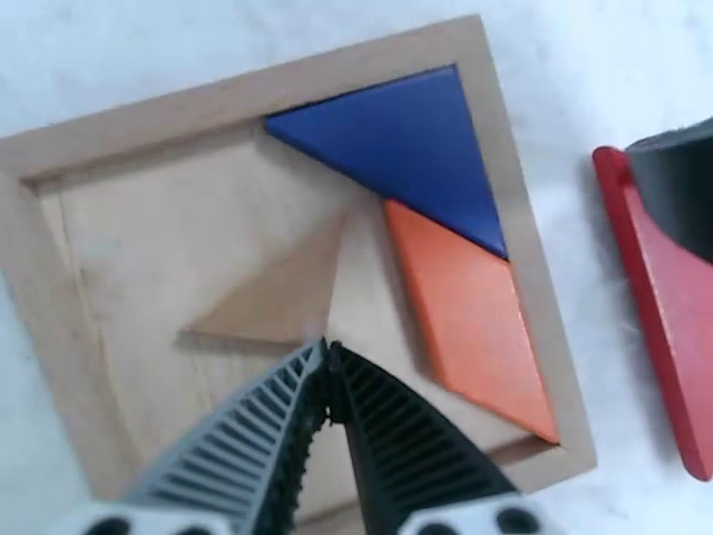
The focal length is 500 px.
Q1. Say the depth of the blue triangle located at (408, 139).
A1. About 12.0 cm.

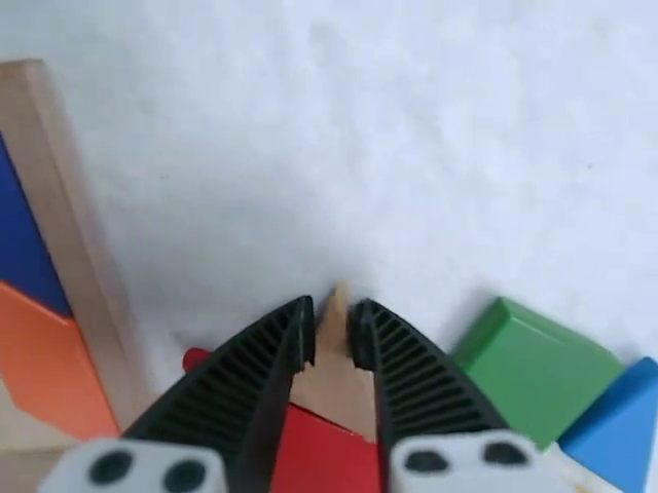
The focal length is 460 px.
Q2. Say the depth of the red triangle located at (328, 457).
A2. About 14.3 cm.

